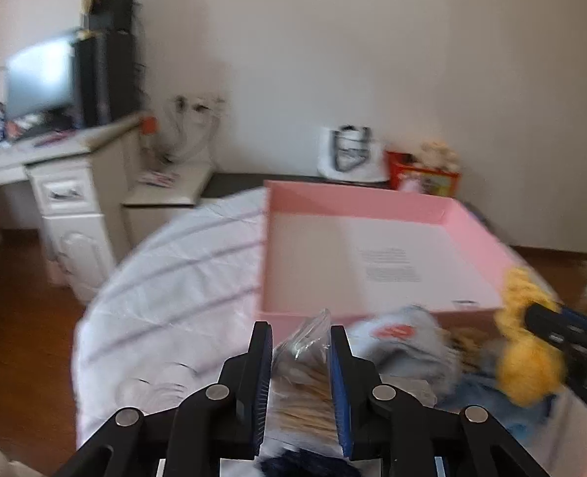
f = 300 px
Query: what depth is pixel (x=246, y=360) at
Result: Roughly 88 millimeters
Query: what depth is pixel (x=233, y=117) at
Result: Roughly 1362 millimeters
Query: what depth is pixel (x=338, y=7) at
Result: Roughly 1111 millimeters
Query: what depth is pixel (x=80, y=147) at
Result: Roughly 825 millimeters
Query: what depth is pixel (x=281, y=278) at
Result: Roughly 315 millimeters
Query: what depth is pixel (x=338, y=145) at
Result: Roughly 1345 millimeters
